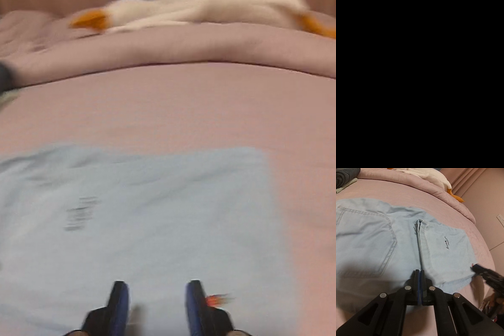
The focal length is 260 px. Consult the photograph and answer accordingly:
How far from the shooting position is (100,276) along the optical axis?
15.6cm

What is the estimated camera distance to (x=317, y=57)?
436mm

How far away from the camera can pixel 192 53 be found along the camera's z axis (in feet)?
1.62

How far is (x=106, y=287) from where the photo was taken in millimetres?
149

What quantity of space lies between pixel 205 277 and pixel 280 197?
0.10 meters

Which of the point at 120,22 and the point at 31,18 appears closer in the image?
the point at 120,22

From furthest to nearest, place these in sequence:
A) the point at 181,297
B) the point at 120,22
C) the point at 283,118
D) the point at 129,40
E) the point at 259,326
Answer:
1. the point at 120,22
2. the point at 129,40
3. the point at 283,118
4. the point at 181,297
5. the point at 259,326

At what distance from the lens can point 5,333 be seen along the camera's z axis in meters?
0.12

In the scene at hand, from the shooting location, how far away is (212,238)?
0.17m

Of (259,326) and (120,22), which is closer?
(259,326)

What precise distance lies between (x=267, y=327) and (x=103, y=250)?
122mm

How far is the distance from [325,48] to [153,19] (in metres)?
0.41

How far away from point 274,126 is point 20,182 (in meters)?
0.30

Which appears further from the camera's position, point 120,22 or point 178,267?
point 120,22

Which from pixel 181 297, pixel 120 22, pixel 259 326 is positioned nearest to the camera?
pixel 259 326

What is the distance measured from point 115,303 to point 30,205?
0.17 m

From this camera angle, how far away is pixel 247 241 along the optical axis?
0.17m

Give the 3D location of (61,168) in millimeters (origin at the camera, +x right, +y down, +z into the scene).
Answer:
(-109, -2, 255)

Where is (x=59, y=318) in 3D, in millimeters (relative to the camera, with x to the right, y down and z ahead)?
(-69, 92, 133)

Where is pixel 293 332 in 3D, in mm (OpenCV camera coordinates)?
(74, 90, 114)

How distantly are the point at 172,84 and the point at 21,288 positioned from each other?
0.37m

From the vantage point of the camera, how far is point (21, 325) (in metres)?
0.13

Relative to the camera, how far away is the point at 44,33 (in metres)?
0.95
